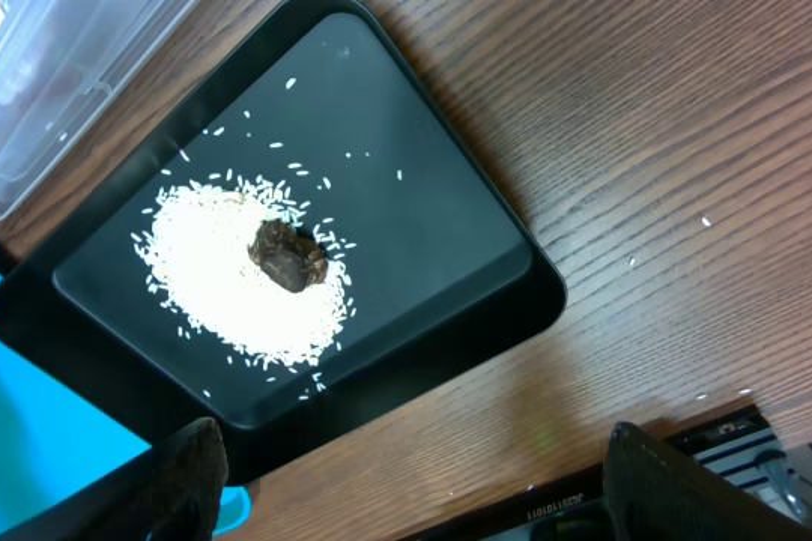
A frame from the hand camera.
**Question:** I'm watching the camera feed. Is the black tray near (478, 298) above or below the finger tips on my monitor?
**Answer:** Above.

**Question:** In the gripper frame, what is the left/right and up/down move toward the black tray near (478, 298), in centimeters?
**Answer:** Right 3.8 cm, then down 6.4 cm.

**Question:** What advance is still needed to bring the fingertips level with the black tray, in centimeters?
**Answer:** 18.3 cm.

